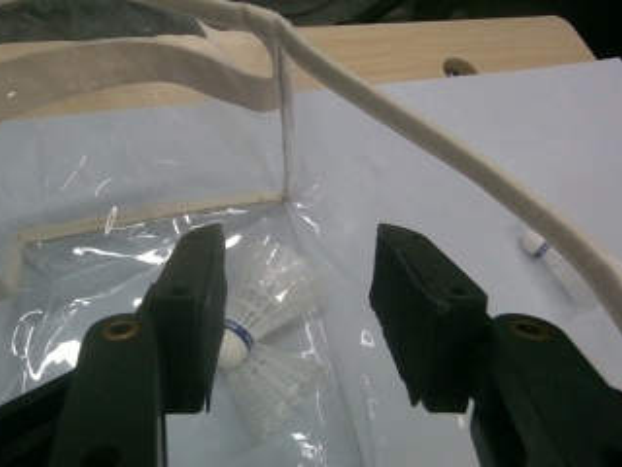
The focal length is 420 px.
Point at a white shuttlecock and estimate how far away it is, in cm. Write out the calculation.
Pixel: (275, 378)
Endpoints: (242, 412), (292, 356)
Apparent size = √((292 − 242)² + (412 − 356)²) = 75 px
Actual size ≈ 5.2 cm
Depth = focal length × actual size ÷ apparent size = 420 × 5.2 ÷ 75 = 29.1 cm
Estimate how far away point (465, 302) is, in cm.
7.3
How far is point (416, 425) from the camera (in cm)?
30.8
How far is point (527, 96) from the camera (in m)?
0.487
